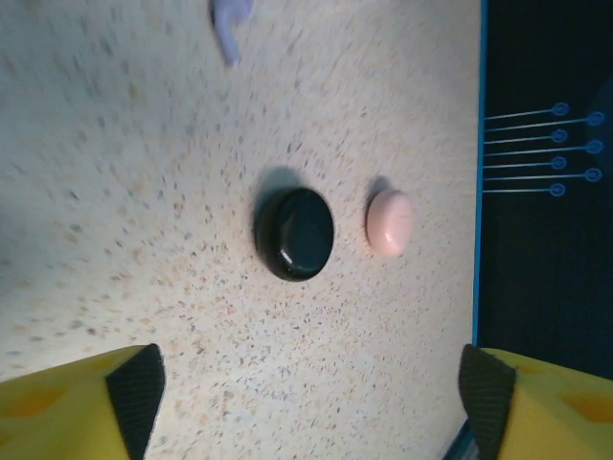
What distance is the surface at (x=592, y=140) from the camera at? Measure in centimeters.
Somewhere near 48.5 centimeters.

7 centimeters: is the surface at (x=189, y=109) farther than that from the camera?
Yes

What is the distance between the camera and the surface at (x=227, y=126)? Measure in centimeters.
Looks like 16.8 centimeters.

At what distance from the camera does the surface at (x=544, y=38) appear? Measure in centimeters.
The camera is 51.6 centimeters from the surface at (x=544, y=38).

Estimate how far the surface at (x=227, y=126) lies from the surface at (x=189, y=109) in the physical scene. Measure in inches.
0.8 inches or so.

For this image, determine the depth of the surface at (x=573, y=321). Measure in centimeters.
Looks like 50.0 centimeters.

